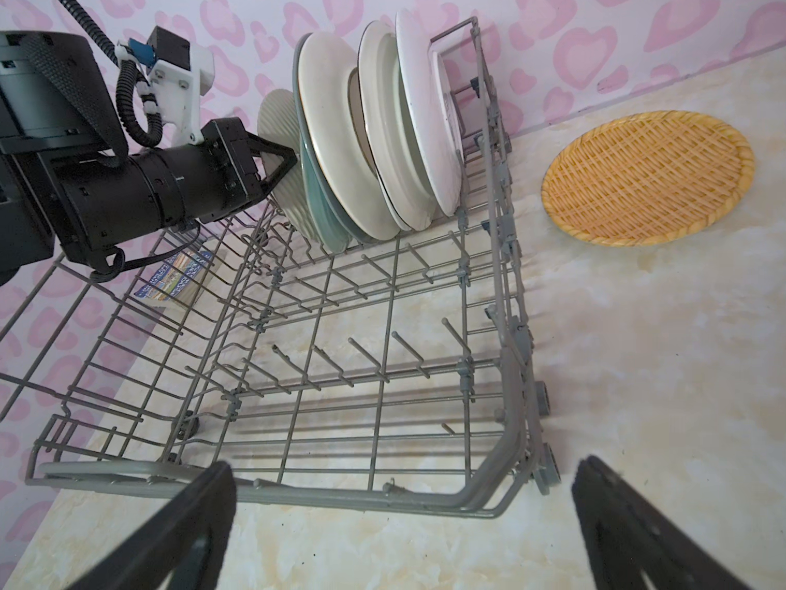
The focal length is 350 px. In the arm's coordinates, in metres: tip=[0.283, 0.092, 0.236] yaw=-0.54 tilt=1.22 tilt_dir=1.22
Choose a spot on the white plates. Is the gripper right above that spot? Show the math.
White plates: at (353, 145)
Going straight down, the gripper lands at: (548, 551)
Error right in the image ~ -0.071 m
Error up in the image ~ 0.291 m
Image right, in the arm's axes = (cos(yaw), sin(yaw)) = (cos(-0.54), sin(-0.54)) = (0.858, -0.514)
Image up, in the arm's axes = (-sin(yaw), cos(yaw)) = (0.514, 0.858)
Move = error right * image right + error up * image up = -0.071 * (0.858, -0.514) + 0.291 * (0.514, 0.858) = (0.089, 0.286) m
Goal = tip + move = (0.283, 0.092) + (0.089, 0.286) = (0.372, 0.378) m
Length of the move = sqrt(0.089**2 + 0.286**2) = 0.300 m
Lined up (within 0.02 m)? 0.300 >= 0.02, so no
